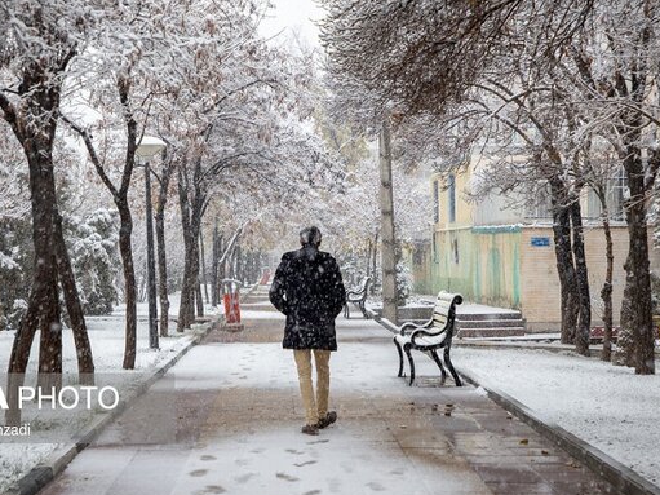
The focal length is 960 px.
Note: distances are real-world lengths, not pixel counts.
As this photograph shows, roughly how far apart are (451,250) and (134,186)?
14621 mm

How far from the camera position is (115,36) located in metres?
9.48

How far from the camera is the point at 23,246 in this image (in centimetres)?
2784

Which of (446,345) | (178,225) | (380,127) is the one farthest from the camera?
(178,225)

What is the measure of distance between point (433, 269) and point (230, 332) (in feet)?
81.2

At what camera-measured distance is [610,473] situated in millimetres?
7514

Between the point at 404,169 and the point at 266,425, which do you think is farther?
the point at 404,169

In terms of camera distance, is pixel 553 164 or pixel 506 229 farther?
pixel 506 229

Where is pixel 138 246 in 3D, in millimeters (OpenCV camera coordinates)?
(-11743, -80, 58407)

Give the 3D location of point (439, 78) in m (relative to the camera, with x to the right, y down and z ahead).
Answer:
(1.06, -1.63, 9.25)

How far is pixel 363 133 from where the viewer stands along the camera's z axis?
76.2 ft

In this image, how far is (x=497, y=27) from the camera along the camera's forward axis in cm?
895

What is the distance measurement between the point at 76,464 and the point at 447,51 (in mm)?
5277

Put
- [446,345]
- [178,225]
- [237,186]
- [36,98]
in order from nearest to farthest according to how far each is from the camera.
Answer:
1. [36,98]
2. [446,345]
3. [237,186]
4. [178,225]

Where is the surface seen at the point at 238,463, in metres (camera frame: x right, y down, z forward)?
(-0.79, 1.86, 8.20)

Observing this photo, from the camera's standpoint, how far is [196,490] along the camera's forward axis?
285 inches

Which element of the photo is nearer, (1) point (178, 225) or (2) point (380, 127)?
(2) point (380, 127)

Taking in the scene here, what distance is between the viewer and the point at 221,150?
28046mm

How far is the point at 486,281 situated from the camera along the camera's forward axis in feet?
118

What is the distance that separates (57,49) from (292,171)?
65.2 feet

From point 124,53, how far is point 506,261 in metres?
25.2

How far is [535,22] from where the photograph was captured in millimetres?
12466

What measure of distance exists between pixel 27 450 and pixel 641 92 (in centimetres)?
979
